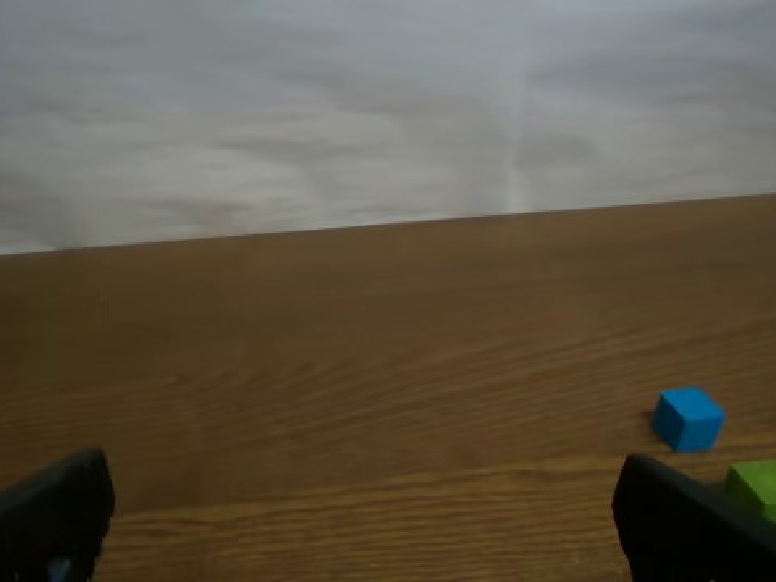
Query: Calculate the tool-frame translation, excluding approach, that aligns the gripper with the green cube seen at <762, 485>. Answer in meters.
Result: Right by 0.198 m and down by 0.132 m
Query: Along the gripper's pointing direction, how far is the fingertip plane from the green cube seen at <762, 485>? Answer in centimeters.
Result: Roughly 13.5 cm
